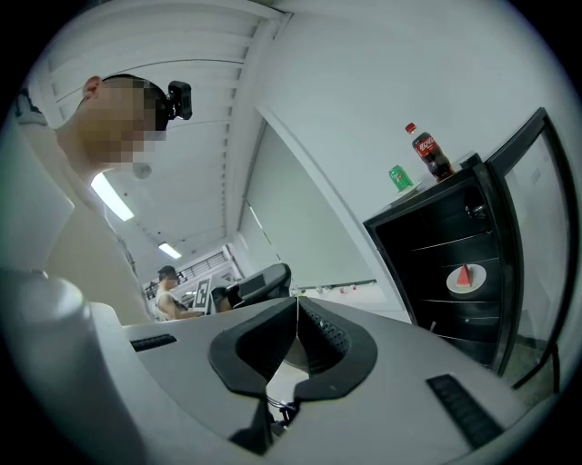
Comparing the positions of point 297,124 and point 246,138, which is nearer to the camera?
point 297,124

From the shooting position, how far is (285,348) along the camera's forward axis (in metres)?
0.086

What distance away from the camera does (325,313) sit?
0.268 ft

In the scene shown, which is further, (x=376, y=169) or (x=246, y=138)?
(x=246, y=138)

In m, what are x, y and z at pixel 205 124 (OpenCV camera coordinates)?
(-1.120, -1.319, 1.243)

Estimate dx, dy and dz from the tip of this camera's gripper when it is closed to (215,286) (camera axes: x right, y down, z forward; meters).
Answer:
(-0.124, 0.035, 0.088)

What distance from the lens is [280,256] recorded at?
93.37 inches

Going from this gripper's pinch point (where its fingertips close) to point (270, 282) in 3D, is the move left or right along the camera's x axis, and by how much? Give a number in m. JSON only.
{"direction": "left", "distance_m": 0.029}

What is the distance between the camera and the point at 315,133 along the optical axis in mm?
816

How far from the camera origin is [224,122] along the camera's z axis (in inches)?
53.56

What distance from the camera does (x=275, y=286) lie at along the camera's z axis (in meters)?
0.181

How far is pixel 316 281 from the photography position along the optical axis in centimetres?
187.4

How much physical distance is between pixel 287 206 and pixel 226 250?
12.656 feet

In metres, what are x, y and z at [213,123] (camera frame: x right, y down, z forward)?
(-1.050, -1.356, 1.293)

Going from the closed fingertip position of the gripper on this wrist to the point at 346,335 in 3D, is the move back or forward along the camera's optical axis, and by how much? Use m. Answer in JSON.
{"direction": "back", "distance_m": 0.047}

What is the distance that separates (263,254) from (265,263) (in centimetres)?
25.2

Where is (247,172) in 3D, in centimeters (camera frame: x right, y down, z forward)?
(-80.7, -98.3, 206.4)

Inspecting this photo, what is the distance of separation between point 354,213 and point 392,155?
0.415 m

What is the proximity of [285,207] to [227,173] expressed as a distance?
132.5cm

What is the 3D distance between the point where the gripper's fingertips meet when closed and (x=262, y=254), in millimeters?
3048

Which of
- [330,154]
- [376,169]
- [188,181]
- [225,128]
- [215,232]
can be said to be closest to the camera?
[376,169]

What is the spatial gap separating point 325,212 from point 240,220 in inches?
105.72

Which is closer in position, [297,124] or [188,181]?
[297,124]

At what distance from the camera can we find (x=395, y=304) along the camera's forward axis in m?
0.821

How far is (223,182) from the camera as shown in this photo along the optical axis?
7.615ft

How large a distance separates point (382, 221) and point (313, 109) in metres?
0.881

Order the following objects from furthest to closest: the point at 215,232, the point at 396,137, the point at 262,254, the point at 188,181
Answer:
the point at 215,232 → the point at 262,254 → the point at 188,181 → the point at 396,137
